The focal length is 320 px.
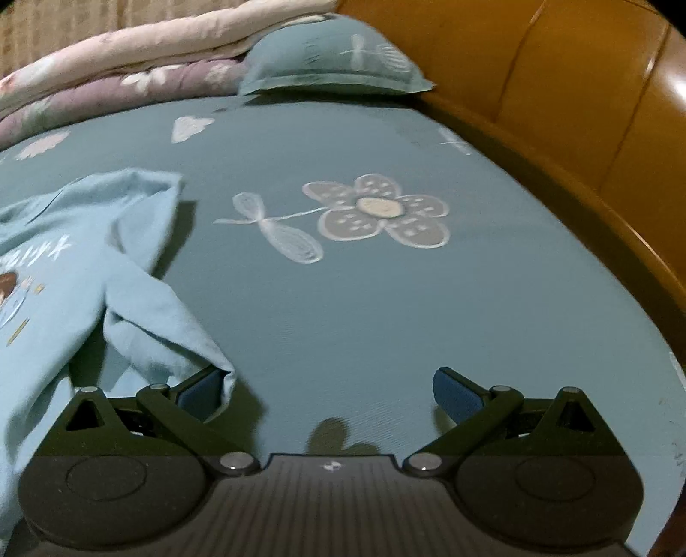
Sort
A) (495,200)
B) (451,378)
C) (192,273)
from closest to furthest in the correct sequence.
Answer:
(451,378) < (192,273) < (495,200)

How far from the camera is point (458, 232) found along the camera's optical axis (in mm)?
311

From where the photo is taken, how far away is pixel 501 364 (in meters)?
0.202

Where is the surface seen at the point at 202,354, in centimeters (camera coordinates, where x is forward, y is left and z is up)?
(11.7, 5.2, -2.5)

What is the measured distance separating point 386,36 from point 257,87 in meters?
0.523

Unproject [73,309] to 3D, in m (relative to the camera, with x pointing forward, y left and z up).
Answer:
(0.169, 0.183, -0.012)

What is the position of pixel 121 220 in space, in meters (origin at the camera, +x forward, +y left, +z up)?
(0.229, 0.185, 0.063)

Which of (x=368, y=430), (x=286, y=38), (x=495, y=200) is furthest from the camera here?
(x=286, y=38)

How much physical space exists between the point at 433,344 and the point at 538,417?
13.2 centimetres

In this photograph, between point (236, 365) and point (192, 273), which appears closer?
point (236, 365)

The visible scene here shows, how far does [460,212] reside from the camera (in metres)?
0.341

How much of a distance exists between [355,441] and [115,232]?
241 mm

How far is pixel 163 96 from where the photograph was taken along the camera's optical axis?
0.565 meters

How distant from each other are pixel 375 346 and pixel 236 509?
16.5 cm

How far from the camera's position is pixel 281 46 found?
53.0 centimetres

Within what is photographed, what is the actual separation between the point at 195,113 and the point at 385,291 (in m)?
0.526

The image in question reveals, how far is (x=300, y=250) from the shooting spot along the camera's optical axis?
0.844 feet

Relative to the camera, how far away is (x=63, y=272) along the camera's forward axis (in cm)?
19.8

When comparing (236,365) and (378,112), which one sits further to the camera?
(378,112)

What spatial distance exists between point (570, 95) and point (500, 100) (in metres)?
0.160

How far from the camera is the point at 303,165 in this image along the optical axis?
0.371 metres

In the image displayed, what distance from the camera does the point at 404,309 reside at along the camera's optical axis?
0.748 feet

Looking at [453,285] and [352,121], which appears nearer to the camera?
[453,285]
